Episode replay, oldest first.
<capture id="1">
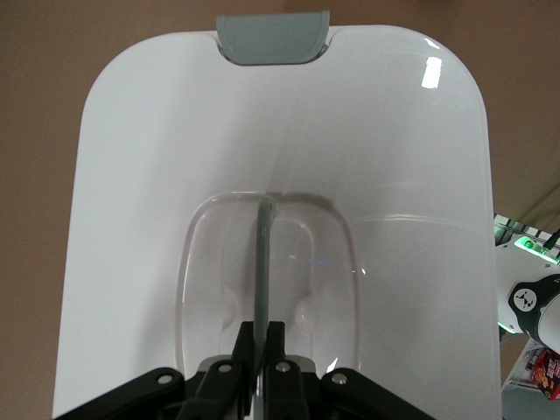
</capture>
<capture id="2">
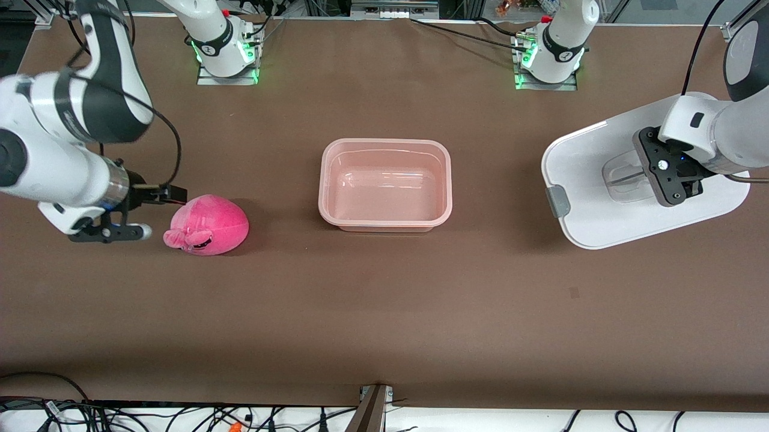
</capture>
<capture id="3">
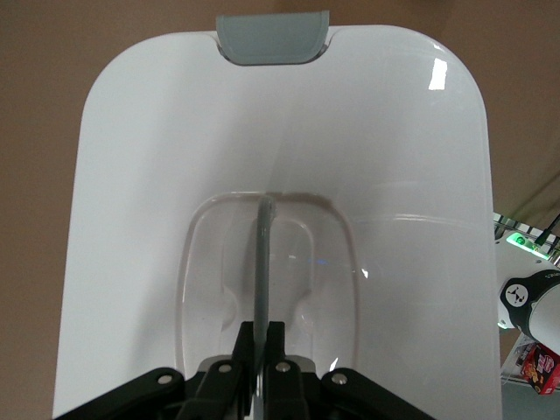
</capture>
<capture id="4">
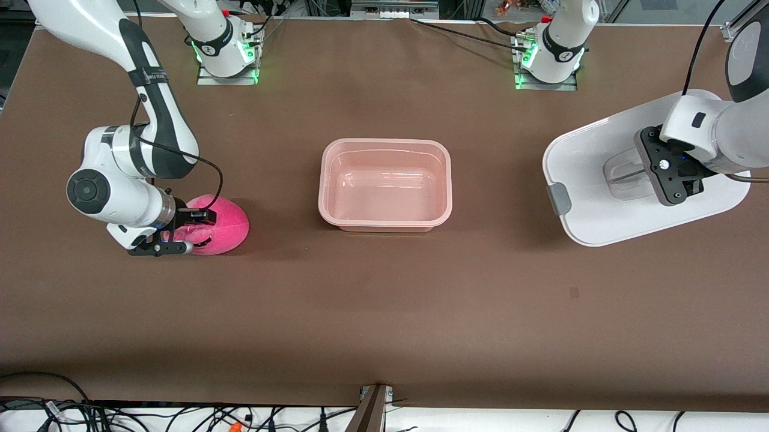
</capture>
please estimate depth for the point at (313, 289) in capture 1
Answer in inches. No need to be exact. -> The depth is 8 inches.
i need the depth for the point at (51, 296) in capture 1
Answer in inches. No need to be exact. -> Estimated at 18 inches.
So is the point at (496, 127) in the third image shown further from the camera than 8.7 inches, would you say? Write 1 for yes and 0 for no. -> 1
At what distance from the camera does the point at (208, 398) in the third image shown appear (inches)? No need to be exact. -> Around 4 inches.
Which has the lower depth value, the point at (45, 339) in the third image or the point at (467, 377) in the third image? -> The point at (467, 377) in the third image is nearer the lens.
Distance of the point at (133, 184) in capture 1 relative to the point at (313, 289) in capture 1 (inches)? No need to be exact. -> I get 5 inches.
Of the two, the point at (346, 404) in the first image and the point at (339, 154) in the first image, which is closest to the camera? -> The point at (346, 404) in the first image is closest.
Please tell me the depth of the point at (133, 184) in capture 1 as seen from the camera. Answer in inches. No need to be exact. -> I'd say 7 inches.
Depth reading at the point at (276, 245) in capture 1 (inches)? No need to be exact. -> Around 8 inches.
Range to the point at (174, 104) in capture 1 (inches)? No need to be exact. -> Estimated at 7 inches.
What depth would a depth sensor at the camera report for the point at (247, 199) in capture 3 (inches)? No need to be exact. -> 8 inches from the camera.
